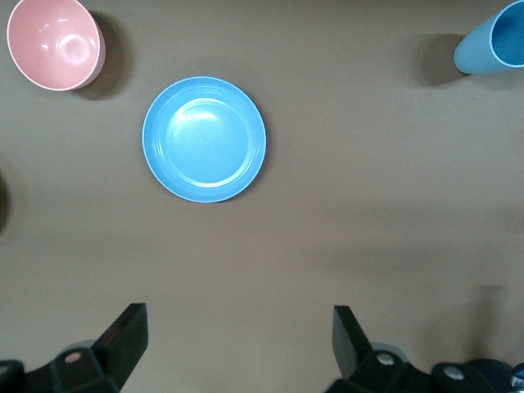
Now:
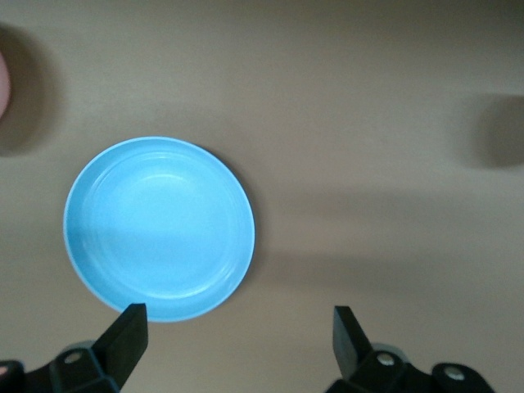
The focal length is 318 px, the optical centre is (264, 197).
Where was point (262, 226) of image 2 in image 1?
[272, 137]
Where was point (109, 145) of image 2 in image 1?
[167, 87]
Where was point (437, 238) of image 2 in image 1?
[393, 139]
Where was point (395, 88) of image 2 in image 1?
[356, 35]
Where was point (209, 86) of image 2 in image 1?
[231, 42]
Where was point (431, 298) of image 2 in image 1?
[392, 182]
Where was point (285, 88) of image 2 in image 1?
[281, 40]
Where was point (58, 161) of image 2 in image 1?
[134, 101]
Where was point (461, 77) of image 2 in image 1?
[401, 23]
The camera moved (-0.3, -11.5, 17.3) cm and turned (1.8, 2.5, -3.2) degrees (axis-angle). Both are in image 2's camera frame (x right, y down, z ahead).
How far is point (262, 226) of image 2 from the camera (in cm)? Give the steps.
Same point in image 1: (272, 137)
Lens distortion: small
Without the rotation = (272, 137) rotated by (-1.8, -2.5, 3.2) degrees = (261, 147)
Parallax in y = 147 - 226 = -79 px
Pixels from centre = 147 - 197 = -50 px
Depth = (focal length * move down - pixels from centre * move ahead) / parallax = (318 * (-11.5) - (-50) * 17.3) / (-79) = (-3657 - (-865)) / (-79) = -2792 / (-79) = 35.3 cm
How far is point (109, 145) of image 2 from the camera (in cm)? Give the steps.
Same point in image 1: (167, 87)
Lens distortion: small
Without the rotation = (167, 87) rotated by (-1.8, -2.5, 3.2) degrees = (159, 91)
Parallax in y = 91 - 145 = -54 px
Pixels from centre = 91 - 197 = -106 px
Depth = (focal length * move down - pixels from centre * move ahead) / parallax = (318 * (-11.5) - (-106) * 17.3) / (-54) = (-3657 - (-1833.8)) / (-54) = -1823.2 / (-54) = 33.8 cm
